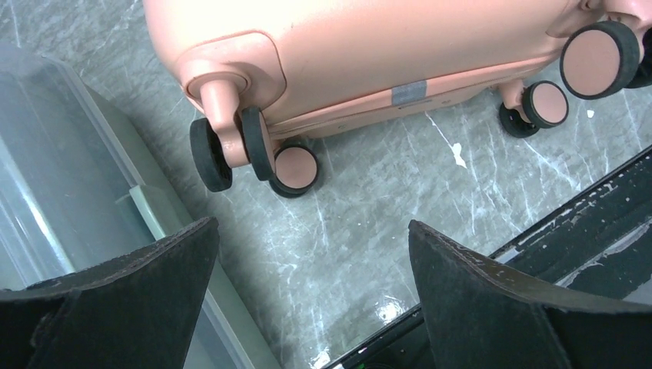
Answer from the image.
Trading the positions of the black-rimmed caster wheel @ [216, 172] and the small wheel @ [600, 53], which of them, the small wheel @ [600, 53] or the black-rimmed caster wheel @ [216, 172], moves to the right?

the black-rimmed caster wheel

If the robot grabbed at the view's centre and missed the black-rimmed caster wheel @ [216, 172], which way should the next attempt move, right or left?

left

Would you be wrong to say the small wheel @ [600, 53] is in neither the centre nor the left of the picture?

no

